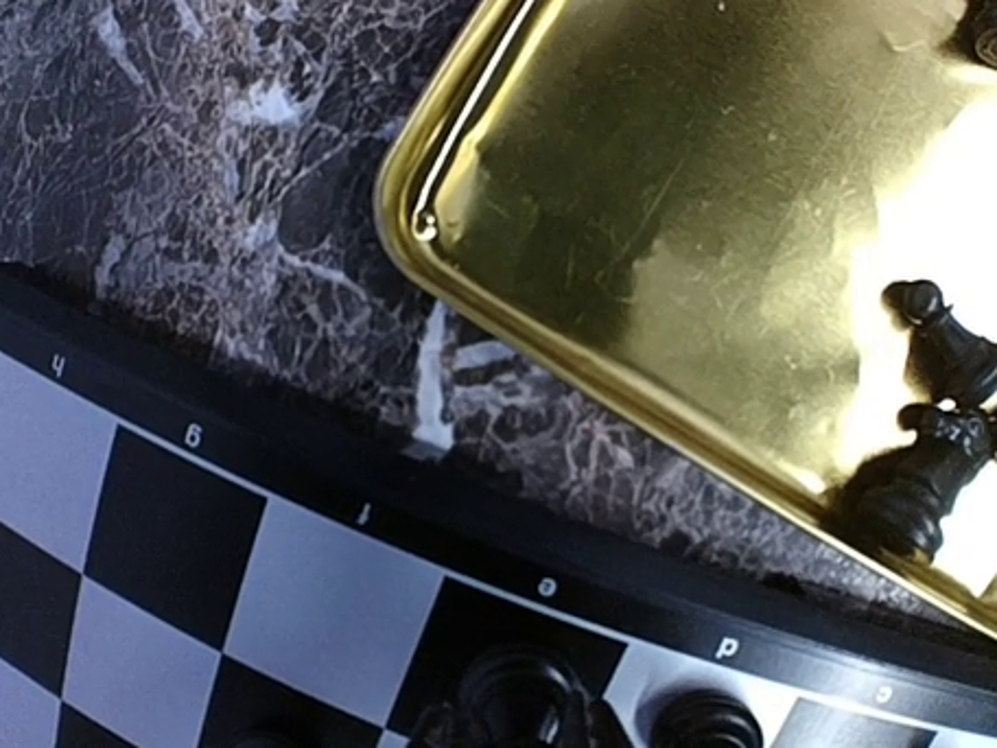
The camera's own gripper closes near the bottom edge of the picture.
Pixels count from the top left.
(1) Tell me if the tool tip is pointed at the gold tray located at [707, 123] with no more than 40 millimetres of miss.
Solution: nope
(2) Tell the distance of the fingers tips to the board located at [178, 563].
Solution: approx. 6.7 centimetres
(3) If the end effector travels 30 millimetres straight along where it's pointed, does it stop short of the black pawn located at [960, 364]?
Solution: yep
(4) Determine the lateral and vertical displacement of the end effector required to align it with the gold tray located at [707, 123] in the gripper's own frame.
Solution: 3.3 centimetres right; 7.0 centimetres up
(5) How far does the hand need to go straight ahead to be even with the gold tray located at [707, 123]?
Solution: approx. 6.7 centimetres
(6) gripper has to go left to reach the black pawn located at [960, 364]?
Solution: nope
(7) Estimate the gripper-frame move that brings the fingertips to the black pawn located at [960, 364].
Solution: 7.7 centimetres right; 3.6 centimetres up; 4.0 centimetres forward
